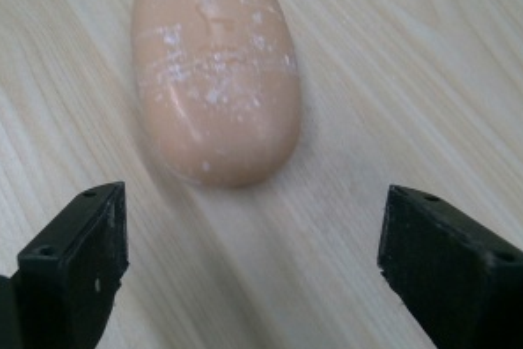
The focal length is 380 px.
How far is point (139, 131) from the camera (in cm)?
14.9
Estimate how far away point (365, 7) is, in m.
0.166
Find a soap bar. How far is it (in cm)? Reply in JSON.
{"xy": [215, 62], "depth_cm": 12.5}
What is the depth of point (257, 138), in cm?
12.3
